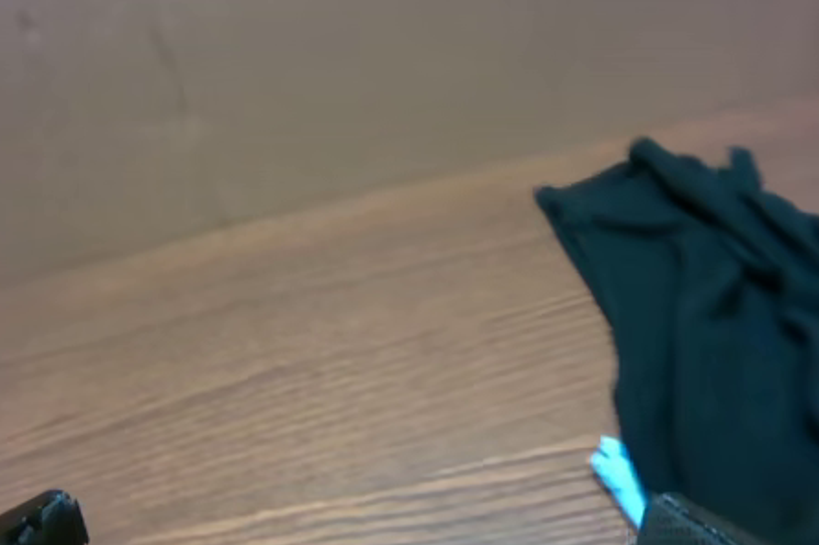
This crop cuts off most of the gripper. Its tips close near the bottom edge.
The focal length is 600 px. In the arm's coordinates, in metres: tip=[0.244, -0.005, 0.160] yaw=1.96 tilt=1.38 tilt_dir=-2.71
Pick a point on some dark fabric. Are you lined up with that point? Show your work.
Dark fabric: at (775, 305)
Spot straight below the gripper: below the picture
Offset right in the picture ≈ 0.220 m
Offset up in the picture ≈ 0.239 m
Picture right, in the arm's axes = (cos(yaw), sin(yaw)) = (cos(1.96), sin(1.96)) = (-0.379, 0.925)
Picture up, in the arm's axes = (-sin(yaw), cos(yaw)) = (-0.925, -0.379)
Move = offset right * picture right + offset up * picture up = 0.220 * (-0.379, 0.925) + 0.239 * (-0.925, -0.379) = (-0.304, 0.113) m
New position = tip + move = (0.244, -0.005) + (-0.304, 0.113) = (-0.060, 0.108) m
Length of the move = sqrt((-0.304)^2 + 0.113^2) = 0.324 m
Lined up (within 0.02 m)? 0.324 >= 0.02, so no
